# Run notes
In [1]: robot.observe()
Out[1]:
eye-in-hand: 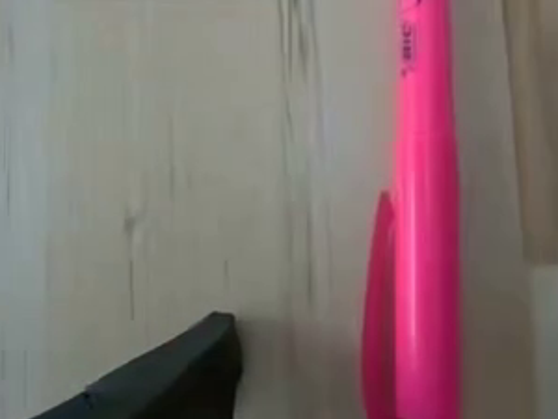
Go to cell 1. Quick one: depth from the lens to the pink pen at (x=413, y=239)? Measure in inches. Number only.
4.0

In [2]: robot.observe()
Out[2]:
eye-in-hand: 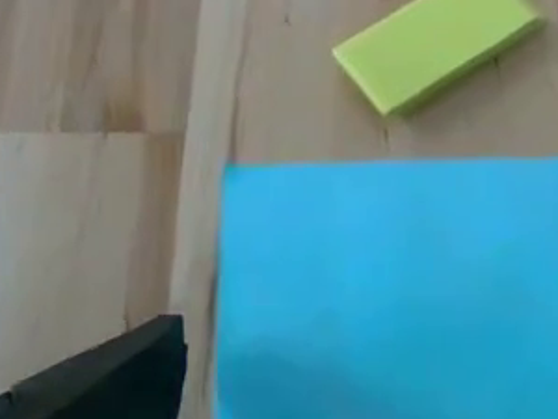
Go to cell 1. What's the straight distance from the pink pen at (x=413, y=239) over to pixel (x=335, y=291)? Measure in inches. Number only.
0.7

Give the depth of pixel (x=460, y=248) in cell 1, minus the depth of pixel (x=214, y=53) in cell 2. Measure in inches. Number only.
-1.7

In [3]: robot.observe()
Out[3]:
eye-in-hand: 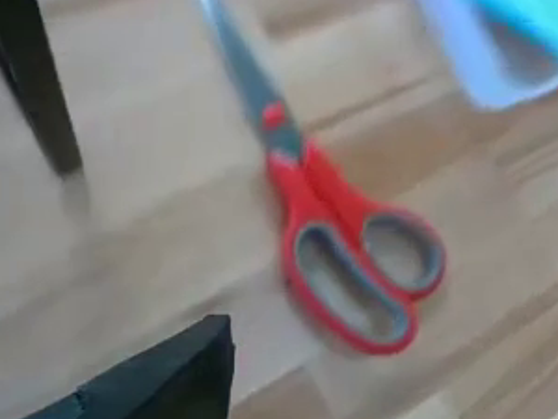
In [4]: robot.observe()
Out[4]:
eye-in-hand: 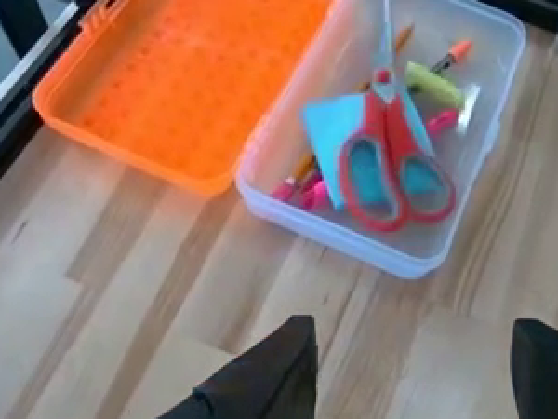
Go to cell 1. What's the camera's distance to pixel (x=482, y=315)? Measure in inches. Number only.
4.2

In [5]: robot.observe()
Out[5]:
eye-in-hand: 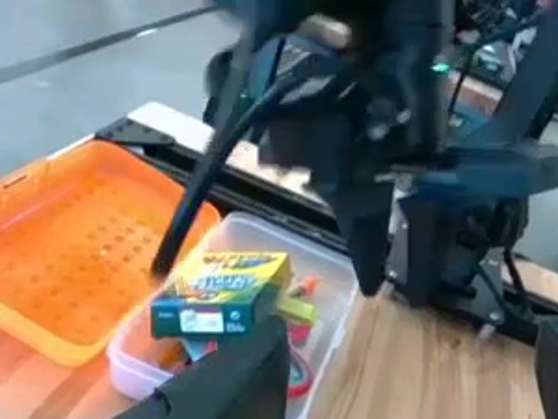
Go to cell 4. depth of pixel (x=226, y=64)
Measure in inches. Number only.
17.5

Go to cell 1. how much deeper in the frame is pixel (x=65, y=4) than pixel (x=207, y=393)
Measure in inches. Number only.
1.5

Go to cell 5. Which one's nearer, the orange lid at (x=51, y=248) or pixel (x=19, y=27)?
orange lid at (x=51, y=248)

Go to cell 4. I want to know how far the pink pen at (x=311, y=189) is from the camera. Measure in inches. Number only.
15.4

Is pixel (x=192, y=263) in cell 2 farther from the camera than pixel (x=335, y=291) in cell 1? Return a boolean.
true

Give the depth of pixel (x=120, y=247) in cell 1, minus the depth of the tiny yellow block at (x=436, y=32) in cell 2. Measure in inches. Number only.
-0.9

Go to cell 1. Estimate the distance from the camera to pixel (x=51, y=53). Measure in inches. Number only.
4.9

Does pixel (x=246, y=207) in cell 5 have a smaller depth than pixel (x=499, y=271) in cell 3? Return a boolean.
false

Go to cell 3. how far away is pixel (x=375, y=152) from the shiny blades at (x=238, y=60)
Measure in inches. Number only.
3.0

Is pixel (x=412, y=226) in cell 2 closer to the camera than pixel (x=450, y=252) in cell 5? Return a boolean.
true

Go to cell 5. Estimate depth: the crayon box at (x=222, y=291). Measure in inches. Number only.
17.0

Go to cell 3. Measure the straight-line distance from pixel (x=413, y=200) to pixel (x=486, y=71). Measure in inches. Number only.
3.0

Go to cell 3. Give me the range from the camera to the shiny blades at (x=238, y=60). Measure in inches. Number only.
11.4

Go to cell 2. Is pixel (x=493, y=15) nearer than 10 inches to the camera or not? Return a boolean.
true

